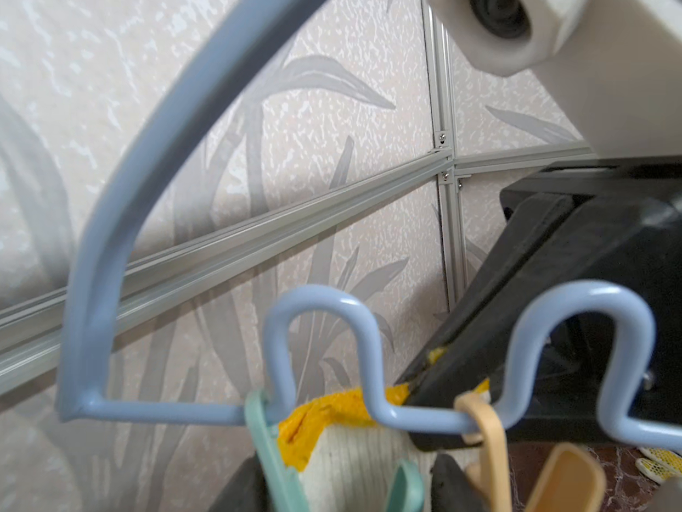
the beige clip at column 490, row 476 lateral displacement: Right: 3.1 cm
